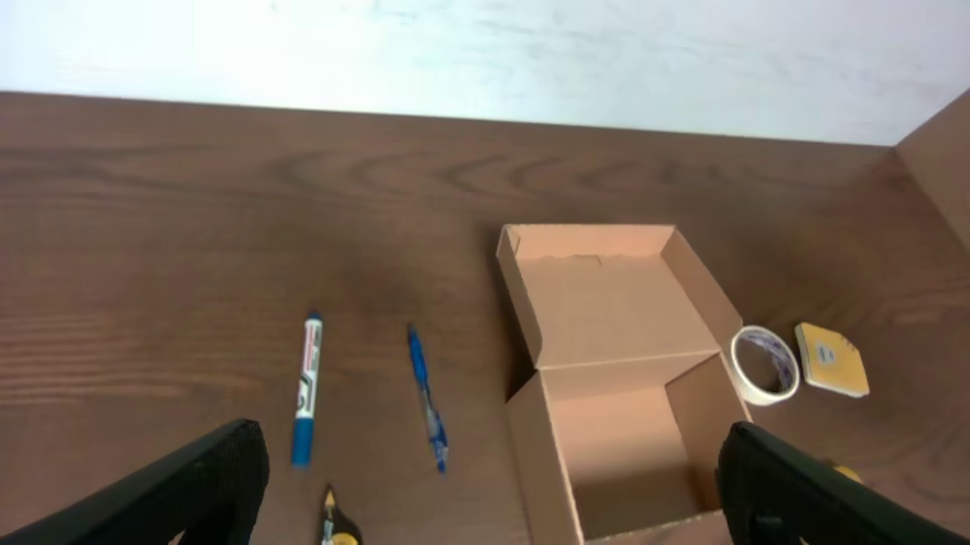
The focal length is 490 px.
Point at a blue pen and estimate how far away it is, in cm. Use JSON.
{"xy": [435, 429], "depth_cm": 45.9}
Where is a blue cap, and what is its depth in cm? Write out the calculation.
Location: (305, 423)
Opposite edges: (300, 466), (304, 419)
Size in the image = sqrt((304 - 300)**2 + (466 - 419)**2) = 47 px
Physical size ~ 3.8 cm
Distance = focal length * physical size / size in the image = 490 * 3.8 / 47 = 39.6 cm
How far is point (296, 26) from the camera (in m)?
0.523
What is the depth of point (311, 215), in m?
0.542
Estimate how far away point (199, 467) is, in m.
0.075
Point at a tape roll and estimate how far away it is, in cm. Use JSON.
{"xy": [790, 364], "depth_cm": 57.9}
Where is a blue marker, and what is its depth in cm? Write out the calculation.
Location: (314, 324)
Opposite edges: (299, 466), (316, 314)
Size in the image = sqrt((316 - 299)**2 + (466 - 314)**2) = 153 px
Physical size ~ 13.7 cm
Distance = focal length * physical size / size in the image = 490 * 13.7 / 153 = 43.9 cm
